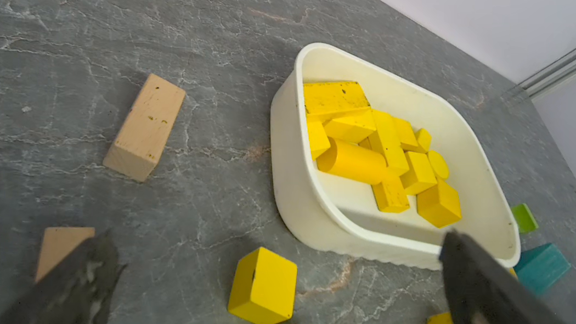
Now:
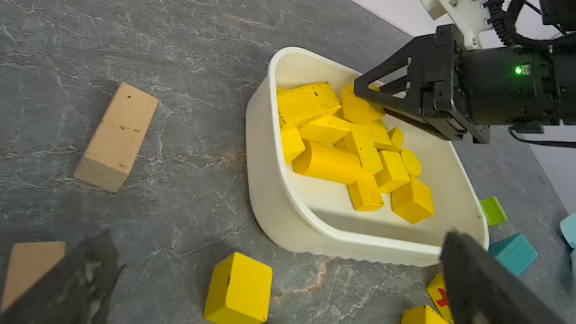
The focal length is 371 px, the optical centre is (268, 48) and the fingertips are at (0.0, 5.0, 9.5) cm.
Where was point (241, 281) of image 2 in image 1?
[265, 277]
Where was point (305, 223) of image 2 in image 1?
[331, 221]
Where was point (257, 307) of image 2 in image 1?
[281, 304]
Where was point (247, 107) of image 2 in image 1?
[272, 103]
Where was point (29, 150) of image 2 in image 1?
[61, 136]
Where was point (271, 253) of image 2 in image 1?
[295, 250]
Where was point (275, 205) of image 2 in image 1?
[300, 202]
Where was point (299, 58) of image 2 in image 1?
[325, 54]
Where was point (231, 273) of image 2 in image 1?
[256, 268]
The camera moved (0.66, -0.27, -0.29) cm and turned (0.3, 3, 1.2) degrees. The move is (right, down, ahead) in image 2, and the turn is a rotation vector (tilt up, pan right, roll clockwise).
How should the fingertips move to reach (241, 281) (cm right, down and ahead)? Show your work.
In image 1: (265, 277)
Lens distortion: small
Corrected for the turn = (265, 277) rotated by (-0.3, -3, -1.2) degrees = (250, 280)
Parallax in x = 250 - 241 = 9 px, too small to triangulate
Estimated depth ~ 22.9 cm
Right of the camera ~ -1.7 cm
Down from the camera ~ 13.5 cm
Offset = (right, down, depth) - fingertips = (-1.7, 13.5, 22.9) - (0.0, 5.0, 9.5) = (-1.7, 8.5, 13.4) cm
Would closing now pinch that exact spot? no
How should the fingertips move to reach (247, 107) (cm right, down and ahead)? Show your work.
In image 1: (272, 103)
Lens distortion: small
Corrected for the turn = (272, 103) rotated by (-0.3, -3, -1.2) degrees = (254, 105)
Parallax in x = 254 - 247 = 7 px, too small to triangulate
Estimated depth ~ 34.9 cm
Right of the camera ~ -2.0 cm
Down from the camera ~ 5.2 cm
Offset = (right, down, depth) - fingertips = (-2.0, 5.2, 34.9) - (0.0, 5.0, 9.5) = (-2.0, 0.2, 25.4) cm
Would closing now pinch that exact spot? no
